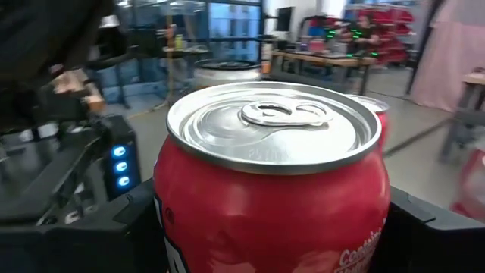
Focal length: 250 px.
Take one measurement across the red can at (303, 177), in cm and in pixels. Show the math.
Actual size ≈ 6.7 cm
Edges: (153, 177), (388, 177)
Size in pixels = 388 - 153 = 235 px
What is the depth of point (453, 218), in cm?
6.2
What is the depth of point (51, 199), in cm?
27.4
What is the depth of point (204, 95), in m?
0.09
